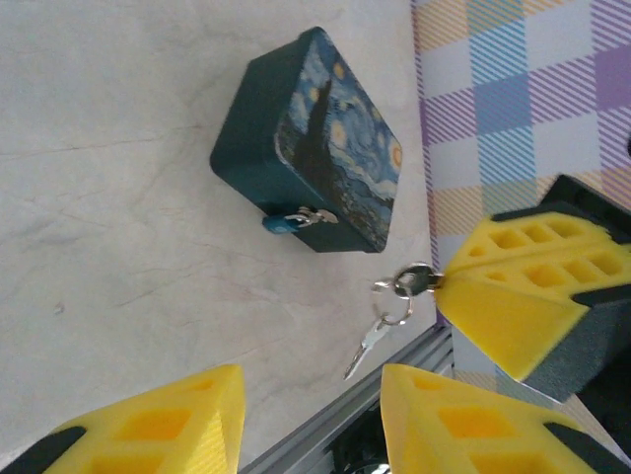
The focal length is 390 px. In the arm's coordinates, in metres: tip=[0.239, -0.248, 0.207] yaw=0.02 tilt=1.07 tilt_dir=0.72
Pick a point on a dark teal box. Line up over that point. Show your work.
Dark teal box: at (306, 140)
Spot straight below the gripper: (20, 338)
Error right in the image: about 0.140 m
Error up in the image: about 0.134 m
Image right, in the arm's axes = (cos(yaw), sin(yaw)) = (cos(0.02), sin(0.02)) = (1.000, 0.020)
Image up, in the arm's axes = (-sin(yaw), cos(yaw)) = (-0.020, 1.000)
Move = error right * image right + error up * image up = 0.140 * (1.000, 0.020) + 0.134 * (-0.020, 1.000) = (0.137, 0.137) m
Goal = tip + move = (0.239, -0.248) + (0.137, 0.137) = (0.376, -0.111) m
Length of the move = sqrt(0.137^2 + 0.137^2) = 0.194 m
Lined up before moving (within 0.02 m)? 0.194 >= 0.02, so no
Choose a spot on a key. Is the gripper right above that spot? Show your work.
Key: at (378, 331)
Spot straight below the gripper: (20, 338)
Error right in the image: about 0.381 m
Error up in the image: about -0.023 m
Image right, in the arm's axes = (cos(yaw), sin(yaw)) = (cos(0.02), sin(0.02)) = (1.000, 0.020)
Image up, in the arm's axes = (-sin(yaw), cos(yaw)) = (-0.020, 1.000)
Move = error right * image right + error up * image up = 0.381 * (1.000, 0.020) + (-0.023) * (-0.020, 1.000) = (0.381, -0.015) m
Goal = tip + move = (0.239, -0.248) + (0.381, -0.015) = (0.620, -0.263) m
Length of the move = sqrt(0.381^2 + (-0.015)^2) = 0.381 m
Lined up (within 0.02 m)? 0.381 >= 0.02, so no
